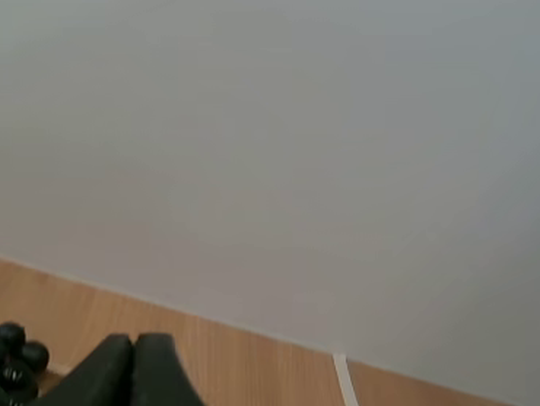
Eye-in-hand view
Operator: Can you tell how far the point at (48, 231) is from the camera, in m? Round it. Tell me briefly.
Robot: The depth of the point at (48, 231) is 0.48 m.
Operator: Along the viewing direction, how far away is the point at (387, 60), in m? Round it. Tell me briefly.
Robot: The distance between the lens and the point at (387, 60) is 0.45 m.
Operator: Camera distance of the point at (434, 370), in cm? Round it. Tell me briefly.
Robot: Along the camera's viewing axis, the point at (434, 370) is 54 cm out.
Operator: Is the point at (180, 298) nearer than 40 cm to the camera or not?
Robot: No.
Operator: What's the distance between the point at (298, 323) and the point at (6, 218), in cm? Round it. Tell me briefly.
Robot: The distance from the point at (298, 323) to the point at (6, 218) is 28 cm.
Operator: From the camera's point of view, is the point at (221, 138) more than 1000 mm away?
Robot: No.
